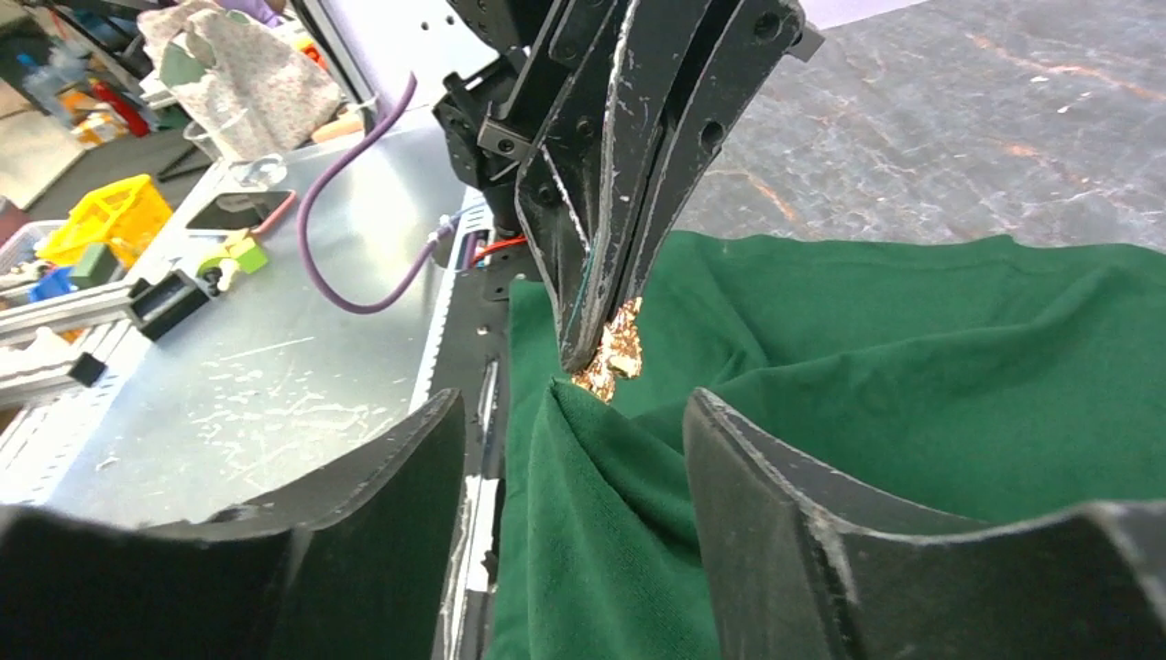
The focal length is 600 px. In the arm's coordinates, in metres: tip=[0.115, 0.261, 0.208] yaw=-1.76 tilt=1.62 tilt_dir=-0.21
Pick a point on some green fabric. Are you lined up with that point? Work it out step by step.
Green fabric: at (953, 365)
Going straight down, the gripper lands at: (684, 626)
Error right in the image ≈ 0.165 m
Error up in the image ≈ 0.117 m
Image right, in the arm's axes = (cos(yaw), sin(yaw)) = (cos(-1.76), sin(-1.76)) = (-0.188, -0.982)
Image up, in the arm's axes = (-sin(yaw), cos(yaw)) = (0.982, -0.188)
Move = error right × image right + error up × image up = 0.165 × (-0.188, -0.982) + 0.117 × (0.982, -0.188) = (0.084, -0.184) m
New position = tip + move = (0.115, 0.261) + (0.084, -0.184) = (0.199, 0.077) m
Distance to move = √(0.084² + (-0.184)²) = 0.202 m
Lined up (within 0.02 m)? 0.202 ≥ 0.02, so no
